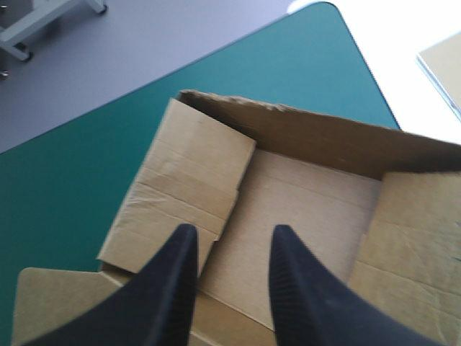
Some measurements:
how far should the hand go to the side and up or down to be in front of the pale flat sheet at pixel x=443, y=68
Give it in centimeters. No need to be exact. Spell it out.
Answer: Right twenty-two centimetres, then up three centimetres.
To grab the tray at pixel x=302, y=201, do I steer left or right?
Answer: Right.
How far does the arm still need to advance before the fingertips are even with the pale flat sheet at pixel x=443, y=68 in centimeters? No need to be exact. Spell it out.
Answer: Twenty-nine centimetres.
